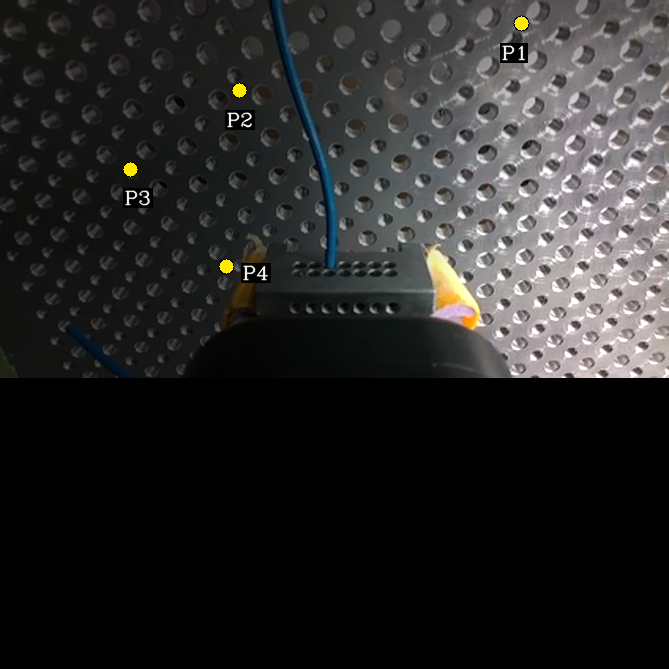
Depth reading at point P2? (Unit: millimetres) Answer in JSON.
{"result_mm": 215}
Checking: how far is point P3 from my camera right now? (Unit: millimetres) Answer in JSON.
{"result_mm": 236}
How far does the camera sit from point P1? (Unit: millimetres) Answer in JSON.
{"result_mm": 200}
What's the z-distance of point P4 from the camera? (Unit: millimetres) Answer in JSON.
{"result_mm": 258}
